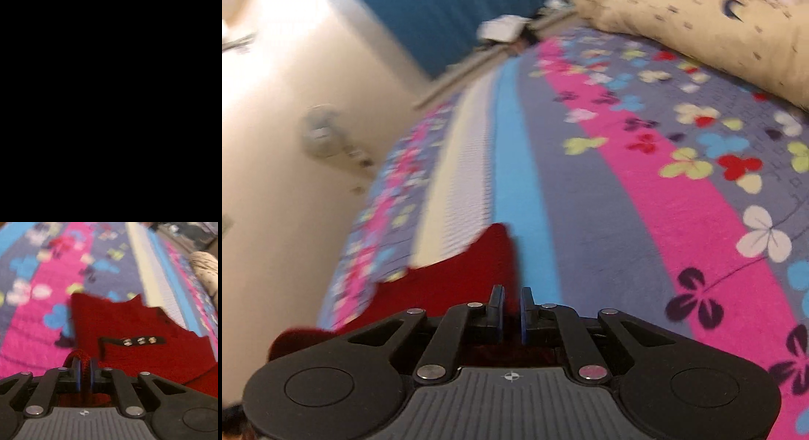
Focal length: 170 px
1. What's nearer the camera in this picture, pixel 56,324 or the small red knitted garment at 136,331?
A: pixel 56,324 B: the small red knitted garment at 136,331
A: pixel 56,324
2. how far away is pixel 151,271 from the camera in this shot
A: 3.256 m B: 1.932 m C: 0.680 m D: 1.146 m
C: 0.680 m
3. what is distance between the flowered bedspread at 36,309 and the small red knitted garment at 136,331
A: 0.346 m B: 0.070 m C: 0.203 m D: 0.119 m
C: 0.203 m
